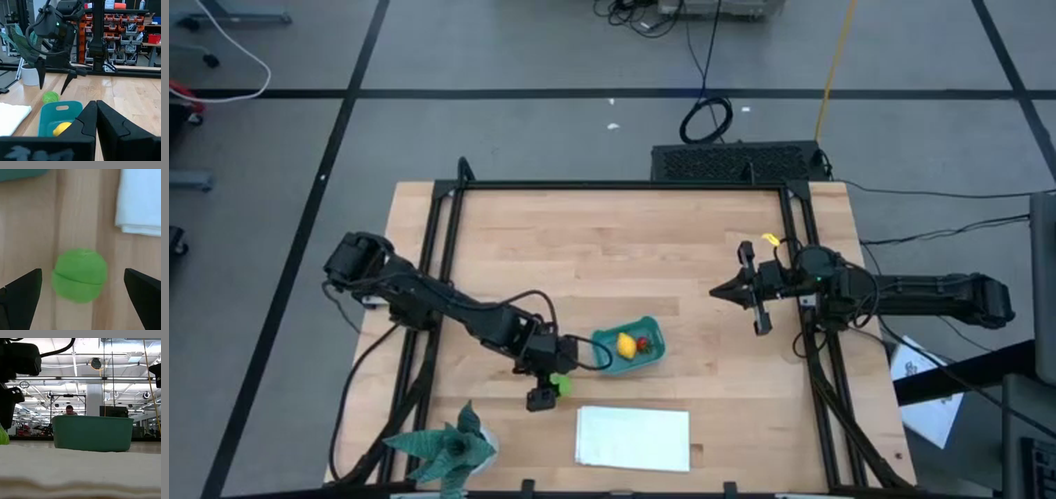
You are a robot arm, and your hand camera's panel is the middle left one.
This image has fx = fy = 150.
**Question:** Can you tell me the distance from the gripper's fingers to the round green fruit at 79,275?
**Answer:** 0.7 cm

